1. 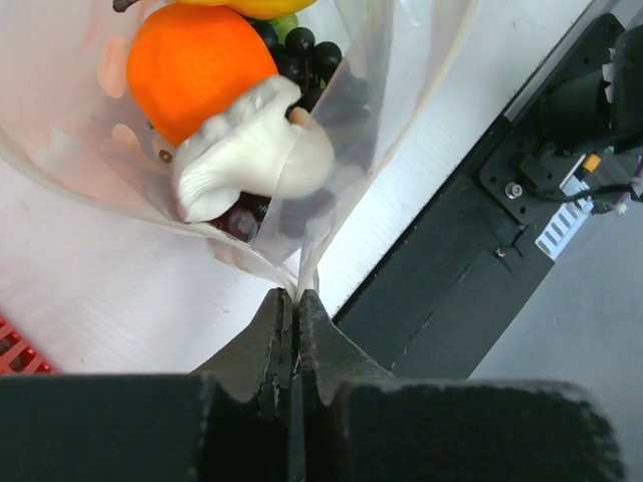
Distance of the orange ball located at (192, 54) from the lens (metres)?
0.210 m
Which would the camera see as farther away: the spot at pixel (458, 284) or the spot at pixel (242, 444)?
the spot at pixel (458, 284)
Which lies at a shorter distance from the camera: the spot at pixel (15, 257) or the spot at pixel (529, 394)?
the spot at pixel (529, 394)
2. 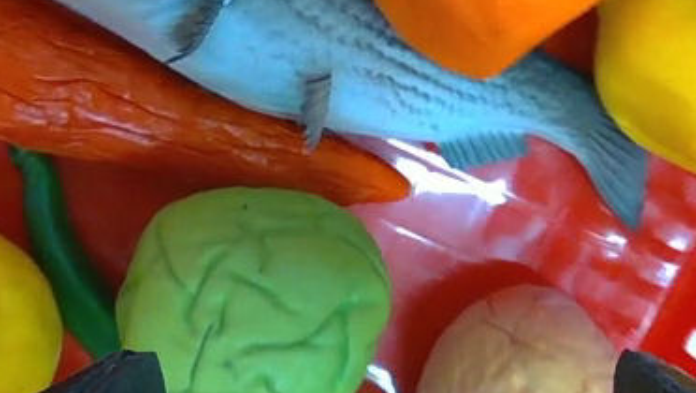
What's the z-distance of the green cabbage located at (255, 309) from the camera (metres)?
0.182 m
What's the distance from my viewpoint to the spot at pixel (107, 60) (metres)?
0.205 m
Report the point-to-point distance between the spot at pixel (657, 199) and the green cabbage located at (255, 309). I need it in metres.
0.146 m
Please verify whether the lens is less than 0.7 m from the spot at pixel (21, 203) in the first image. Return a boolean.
true
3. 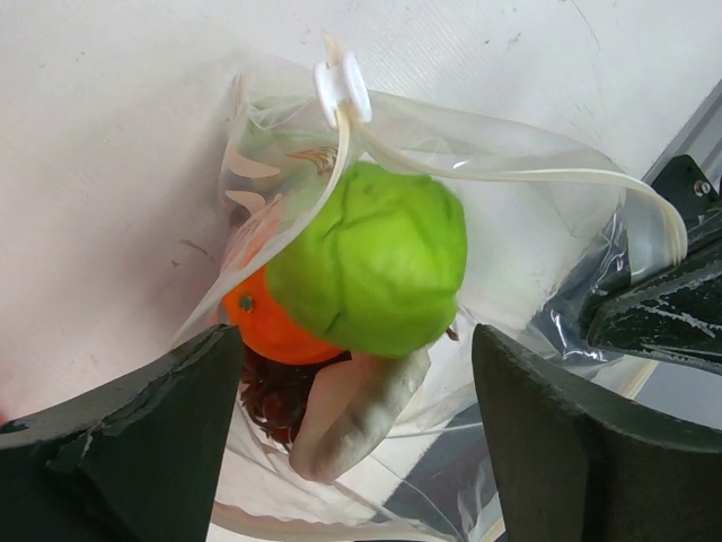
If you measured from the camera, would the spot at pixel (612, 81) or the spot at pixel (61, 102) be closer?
the spot at pixel (61, 102)
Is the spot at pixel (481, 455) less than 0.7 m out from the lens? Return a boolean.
true
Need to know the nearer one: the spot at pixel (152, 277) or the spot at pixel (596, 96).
the spot at pixel (152, 277)
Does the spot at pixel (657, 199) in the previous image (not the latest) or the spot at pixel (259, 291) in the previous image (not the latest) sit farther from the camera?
the spot at pixel (657, 199) in the previous image (not the latest)
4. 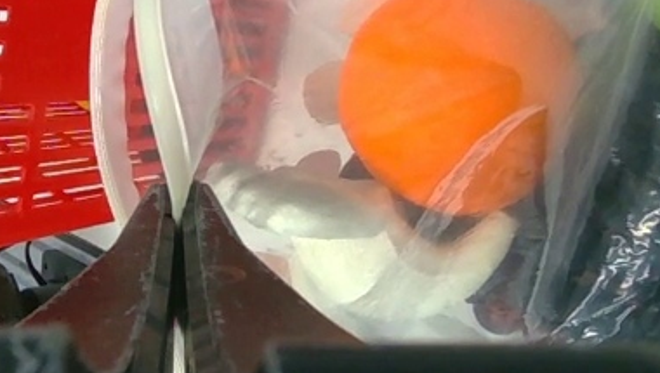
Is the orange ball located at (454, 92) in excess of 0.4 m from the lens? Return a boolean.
false
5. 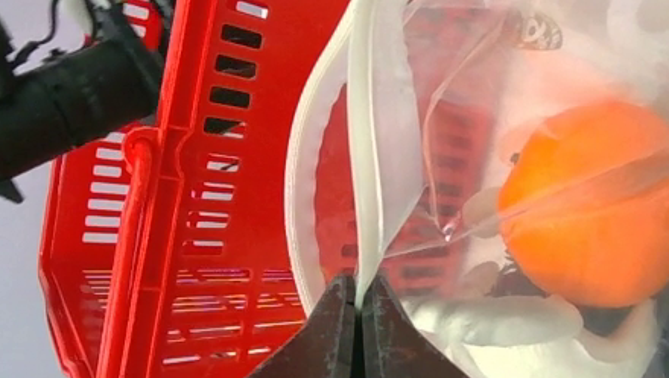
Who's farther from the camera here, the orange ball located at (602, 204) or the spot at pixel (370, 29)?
the orange ball located at (602, 204)
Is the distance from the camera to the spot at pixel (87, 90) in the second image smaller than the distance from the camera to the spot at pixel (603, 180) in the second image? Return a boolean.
true
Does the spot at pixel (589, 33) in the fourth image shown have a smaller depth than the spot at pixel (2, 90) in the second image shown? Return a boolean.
false
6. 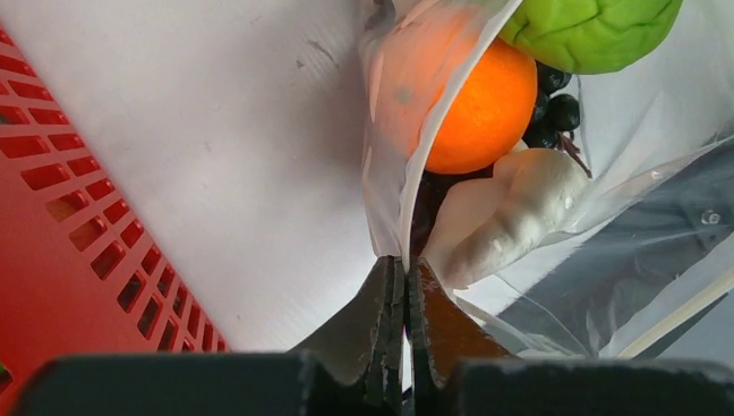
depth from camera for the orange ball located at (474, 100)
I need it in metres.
0.195 m
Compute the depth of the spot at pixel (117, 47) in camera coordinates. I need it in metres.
0.293 m
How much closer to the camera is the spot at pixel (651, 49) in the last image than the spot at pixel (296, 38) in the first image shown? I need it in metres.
0.101 m
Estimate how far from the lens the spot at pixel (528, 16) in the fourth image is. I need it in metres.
0.262 m
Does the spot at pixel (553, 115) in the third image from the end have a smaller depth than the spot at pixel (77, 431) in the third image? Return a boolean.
false
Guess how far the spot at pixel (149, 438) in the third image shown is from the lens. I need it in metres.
0.086 m
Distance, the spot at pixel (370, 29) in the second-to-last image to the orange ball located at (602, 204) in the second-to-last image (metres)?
0.120 m
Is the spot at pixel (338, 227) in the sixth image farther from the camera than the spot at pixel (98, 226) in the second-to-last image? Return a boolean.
false
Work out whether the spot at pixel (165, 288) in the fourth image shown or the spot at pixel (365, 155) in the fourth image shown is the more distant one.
the spot at pixel (365, 155) in the fourth image shown
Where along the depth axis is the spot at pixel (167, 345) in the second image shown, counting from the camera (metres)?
0.184 m
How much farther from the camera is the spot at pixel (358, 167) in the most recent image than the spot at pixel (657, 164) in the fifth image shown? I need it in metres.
0.105 m
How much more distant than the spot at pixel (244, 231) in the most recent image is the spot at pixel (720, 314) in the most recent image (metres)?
0.076 m
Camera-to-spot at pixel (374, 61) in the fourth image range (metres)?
0.244 m
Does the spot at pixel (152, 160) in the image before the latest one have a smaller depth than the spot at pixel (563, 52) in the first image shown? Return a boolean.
true
